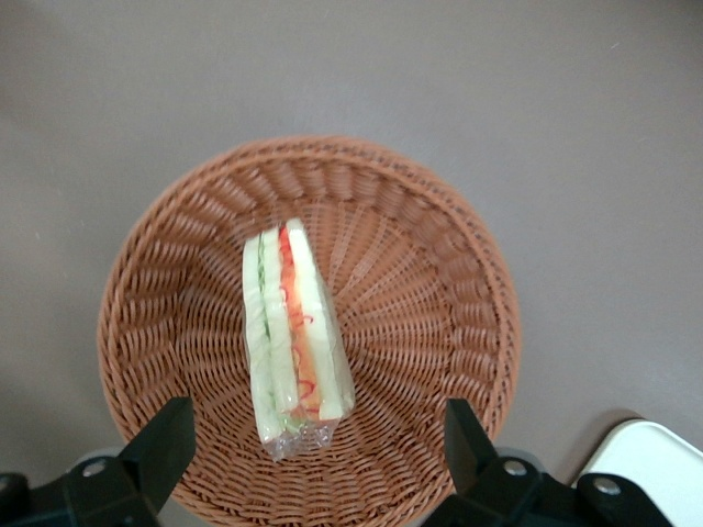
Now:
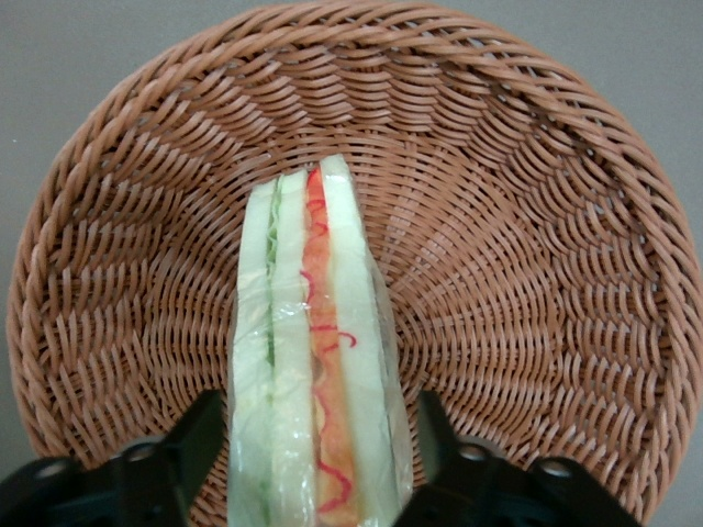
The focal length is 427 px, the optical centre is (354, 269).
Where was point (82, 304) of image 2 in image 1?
[140, 324]
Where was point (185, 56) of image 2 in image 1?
[205, 171]
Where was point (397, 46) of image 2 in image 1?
[323, 159]
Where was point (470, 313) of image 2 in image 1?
[388, 307]
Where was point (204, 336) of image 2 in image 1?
[218, 340]
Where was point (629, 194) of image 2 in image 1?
[462, 229]
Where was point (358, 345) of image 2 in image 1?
[314, 321]
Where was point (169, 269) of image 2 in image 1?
[192, 298]
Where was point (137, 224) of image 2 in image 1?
[172, 270]
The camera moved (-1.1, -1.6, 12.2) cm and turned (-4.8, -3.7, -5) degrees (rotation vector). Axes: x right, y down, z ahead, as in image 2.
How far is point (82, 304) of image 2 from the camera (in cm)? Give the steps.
Match in image 1: (140, 324)
Lens distortion: small
With the camera's turn undone = (140, 324) rotated by (4.8, 3.7, 5) degrees = (172, 270)
Parallax in x = 172 − 82 = 90 px
Pixels from centre = 172 − 354 = -182 px
Depth = (focal length × move right − pixels from centre × move ahead) ÷ parallax = (427 × (-1.1) − (-182) × 12.2) ÷ 90 = (-469.7 − (-2220.4)) ÷ 90 = 1750.7 ÷ 90 = 19.5 cm
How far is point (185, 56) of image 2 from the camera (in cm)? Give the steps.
Match in image 1: (205, 171)
Lens distortion: small
With the camera's turn undone = (205, 171) rotated by (4.8, 3.7, 5) degrees = (243, 123)
Parallax in y = 123 − 56 = 67 px
Pixels from centre = 123 − 269 = -146 px
Depth = (focal length × move down − pixels from centre × move ahead) ÷ parallax = (427 × (-1.6) − (-146) × 12.2) ÷ 67 = (-683.2 − (-1781.2)) ÷ 67 = 1098 ÷ 67 = 16.4 cm
